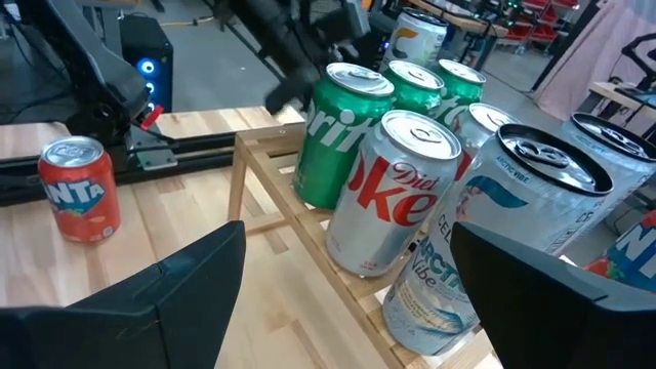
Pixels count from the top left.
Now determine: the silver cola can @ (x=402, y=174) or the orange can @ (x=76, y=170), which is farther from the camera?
Of the silver cola can @ (x=402, y=174) and the orange can @ (x=76, y=170), the one sitting further away is the orange can.

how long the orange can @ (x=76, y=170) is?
At full length, the orange can @ (x=76, y=170) measures close to 4.9 in.

